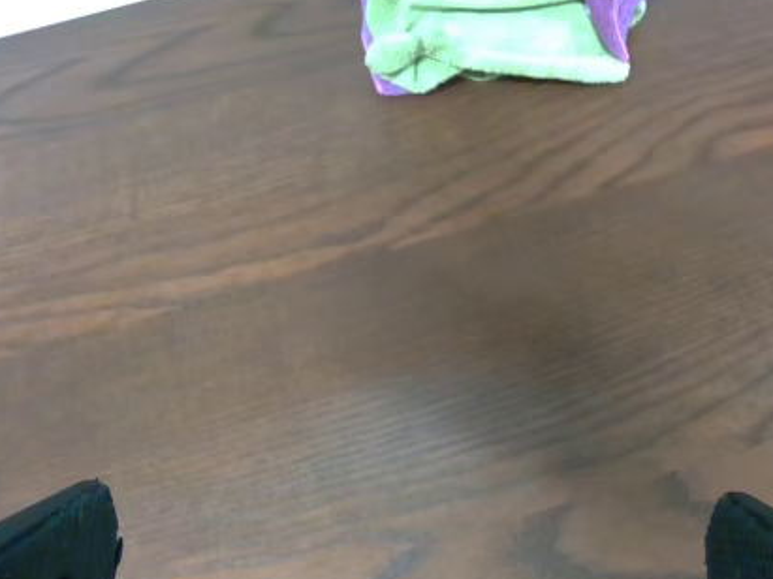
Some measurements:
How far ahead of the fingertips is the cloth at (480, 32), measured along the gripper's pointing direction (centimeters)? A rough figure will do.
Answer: 38cm
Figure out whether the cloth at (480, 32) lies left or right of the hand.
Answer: right
